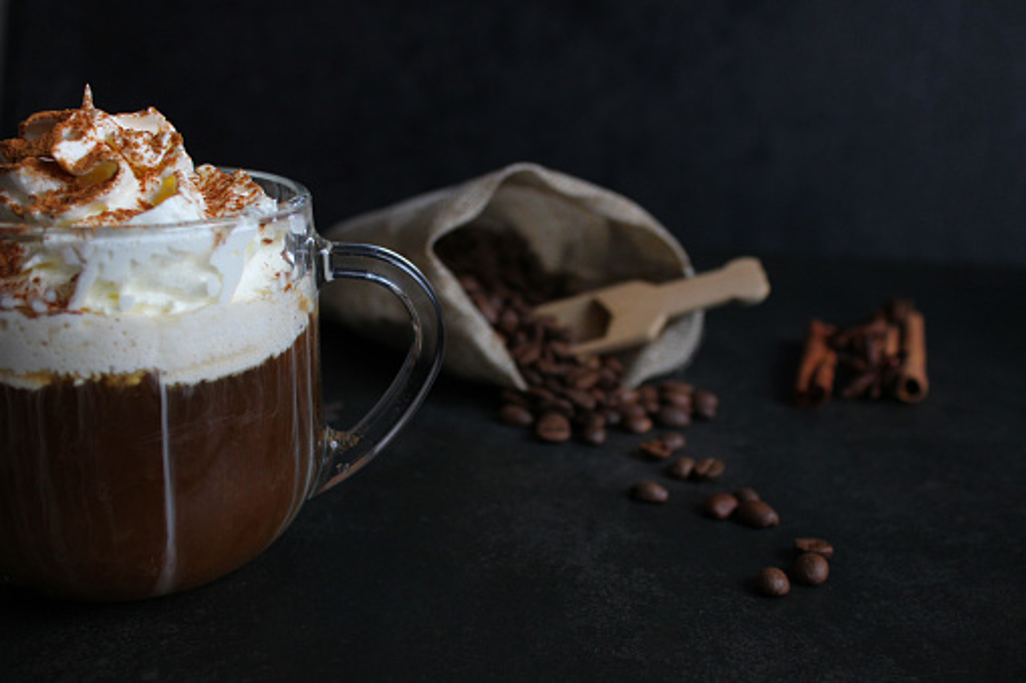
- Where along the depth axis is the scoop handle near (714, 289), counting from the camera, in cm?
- Approximately 67.6 cm.
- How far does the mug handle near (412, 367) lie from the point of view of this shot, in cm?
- I'd estimate 52.9 cm.
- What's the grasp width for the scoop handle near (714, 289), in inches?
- Approximately 0.6 in.
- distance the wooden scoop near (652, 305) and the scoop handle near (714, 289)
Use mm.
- Somewhere around 29 mm.
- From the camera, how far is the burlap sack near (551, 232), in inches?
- Depth: 28.2 in.
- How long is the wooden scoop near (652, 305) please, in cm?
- I'd put the wooden scoop near (652, 305) at 9.7 cm.
